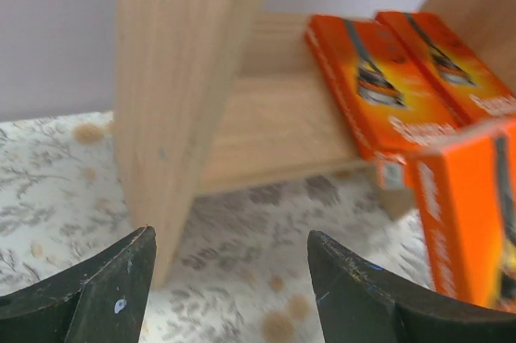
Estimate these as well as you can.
Q1. Determine which is closer to the fingertips between the box @ 394,111 and the orange pack @ 460,78. Use a full sentence.
A1. Of the box @ 394,111 and the orange pack @ 460,78, the manipulator's fingertips sit nearer to the box.

